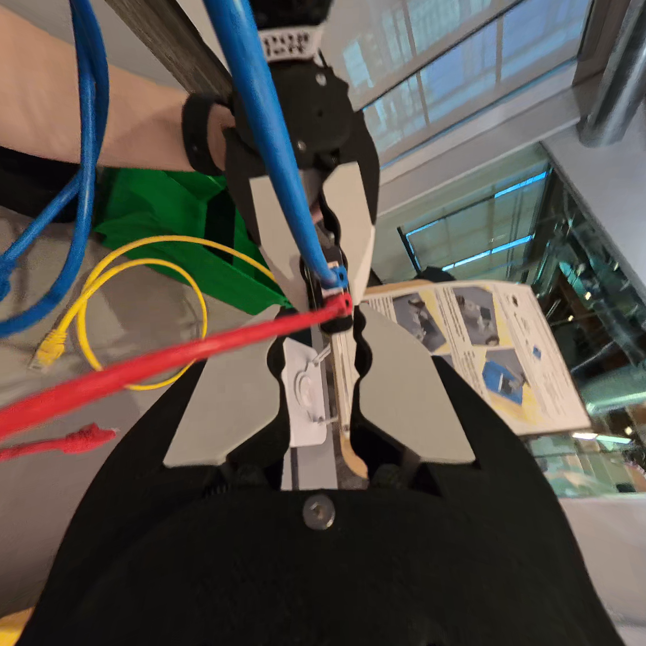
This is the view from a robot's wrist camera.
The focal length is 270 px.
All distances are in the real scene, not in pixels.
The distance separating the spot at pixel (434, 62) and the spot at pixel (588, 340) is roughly 498.2 centimeters.
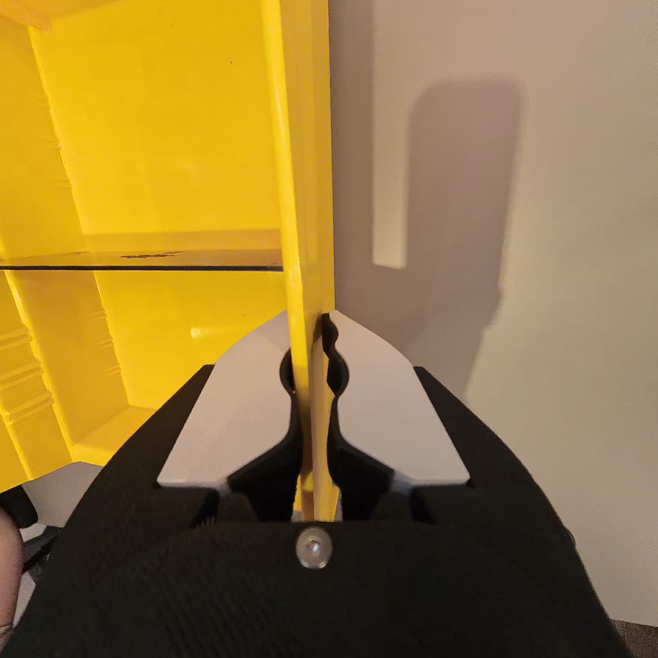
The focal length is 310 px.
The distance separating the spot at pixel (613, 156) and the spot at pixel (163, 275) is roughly 23.8 centimeters.
